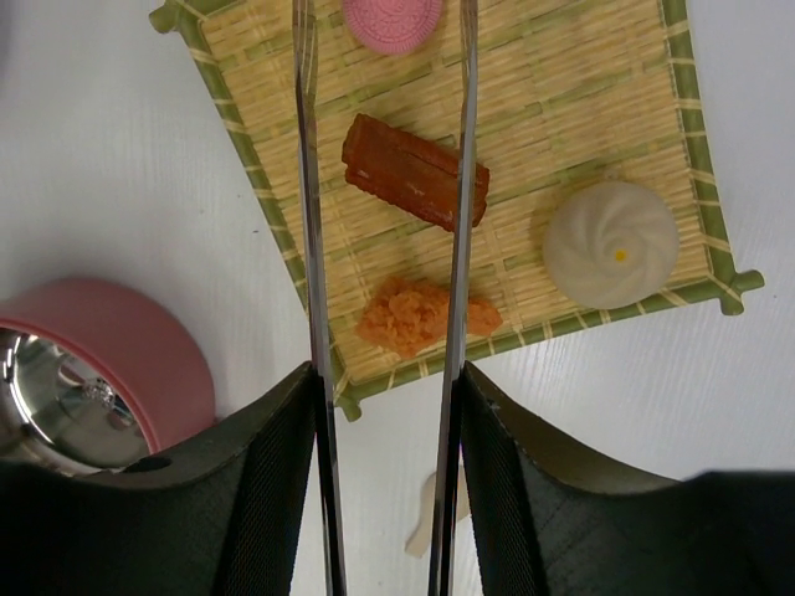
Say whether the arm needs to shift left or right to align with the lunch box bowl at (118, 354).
Left.
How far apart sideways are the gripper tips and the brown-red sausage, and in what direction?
Right by 0.7 cm.
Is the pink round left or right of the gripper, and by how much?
Right by 0.2 cm.
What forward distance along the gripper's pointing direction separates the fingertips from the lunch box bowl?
5.2 cm.
